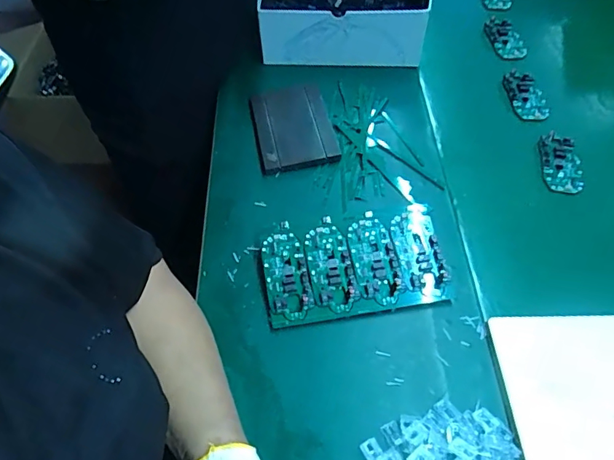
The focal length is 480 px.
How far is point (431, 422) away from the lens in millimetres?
432

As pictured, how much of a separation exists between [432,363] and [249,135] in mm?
356

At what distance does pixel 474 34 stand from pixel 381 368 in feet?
1.935

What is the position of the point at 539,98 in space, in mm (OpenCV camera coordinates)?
(324, -184, 702)

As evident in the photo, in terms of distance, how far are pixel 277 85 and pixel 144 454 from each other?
20.22 inches

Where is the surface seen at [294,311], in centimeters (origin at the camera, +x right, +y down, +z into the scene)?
(-1.3, 8.3, 48.5)

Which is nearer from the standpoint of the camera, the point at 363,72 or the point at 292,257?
the point at 292,257

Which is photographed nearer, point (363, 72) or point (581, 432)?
point (581, 432)

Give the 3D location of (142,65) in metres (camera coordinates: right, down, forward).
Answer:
(-0.200, -0.200, 0.570)

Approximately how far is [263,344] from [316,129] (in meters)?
0.285

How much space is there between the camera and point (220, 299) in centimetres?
50.1

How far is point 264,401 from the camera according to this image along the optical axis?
1.463 ft

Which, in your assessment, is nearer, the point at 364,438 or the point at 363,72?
the point at 364,438

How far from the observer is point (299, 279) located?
49.4cm

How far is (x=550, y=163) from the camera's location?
63.6 cm

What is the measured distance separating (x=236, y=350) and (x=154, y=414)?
6.15 inches

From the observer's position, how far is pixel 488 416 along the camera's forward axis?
1.430ft

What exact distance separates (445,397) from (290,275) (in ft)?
0.610

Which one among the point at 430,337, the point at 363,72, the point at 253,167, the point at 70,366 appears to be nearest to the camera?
the point at 70,366

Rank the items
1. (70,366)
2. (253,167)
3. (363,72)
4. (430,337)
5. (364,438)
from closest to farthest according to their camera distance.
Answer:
(70,366) → (364,438) → (430,337) → (253,167) → (363,72)

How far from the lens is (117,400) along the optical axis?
0.278 metres

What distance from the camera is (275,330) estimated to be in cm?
48.3

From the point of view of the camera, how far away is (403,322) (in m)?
0.494
